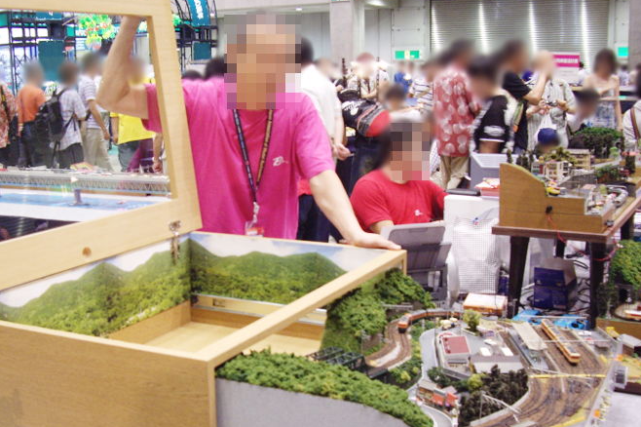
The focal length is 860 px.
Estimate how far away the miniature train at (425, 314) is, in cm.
180.7
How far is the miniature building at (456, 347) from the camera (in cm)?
190.4
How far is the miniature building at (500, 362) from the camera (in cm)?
179.8
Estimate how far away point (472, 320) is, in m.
1.723
